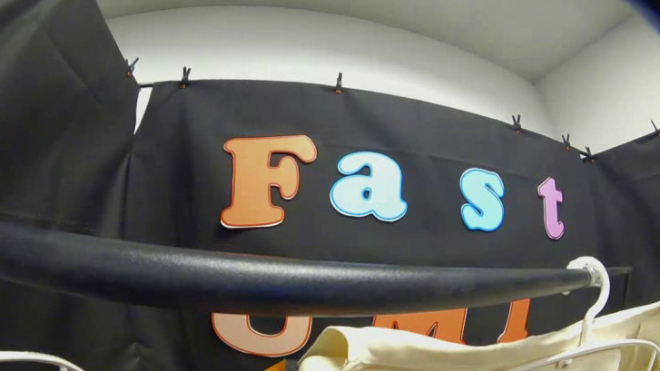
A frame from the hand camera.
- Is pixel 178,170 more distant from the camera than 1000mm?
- no
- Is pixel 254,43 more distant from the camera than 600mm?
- yes
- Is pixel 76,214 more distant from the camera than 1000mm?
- no
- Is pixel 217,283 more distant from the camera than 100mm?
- no
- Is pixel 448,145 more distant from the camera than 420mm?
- yes
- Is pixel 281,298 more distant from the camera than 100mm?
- no
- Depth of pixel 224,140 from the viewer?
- 845mm
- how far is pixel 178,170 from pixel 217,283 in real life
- 863mm
